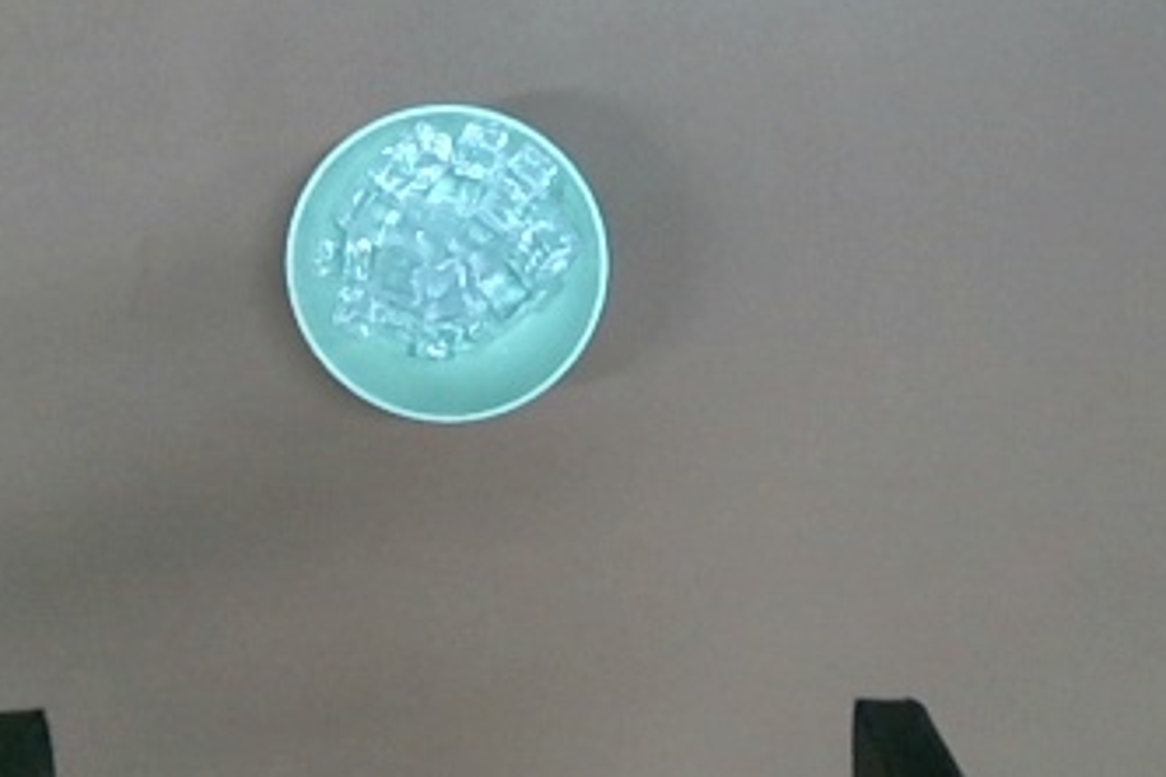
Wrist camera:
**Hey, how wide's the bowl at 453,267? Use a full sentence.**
Side to side, the width of the bowl at 453,267 is about 138 mm.

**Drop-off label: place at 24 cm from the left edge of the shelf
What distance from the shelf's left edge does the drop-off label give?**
The label gives 24 cm from the left edge of the shelf.

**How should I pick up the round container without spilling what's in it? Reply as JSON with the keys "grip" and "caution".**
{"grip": "Hold it by the rim or support it from both sides", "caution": "Keep it level and move slowly so the loose pieces stay inside"}

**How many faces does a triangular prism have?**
A triangular prism has five faces.

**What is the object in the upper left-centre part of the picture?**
It is a light turquoise bowl filled with clear, shiny pieces.

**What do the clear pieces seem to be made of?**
Ice, glass or clear plastic

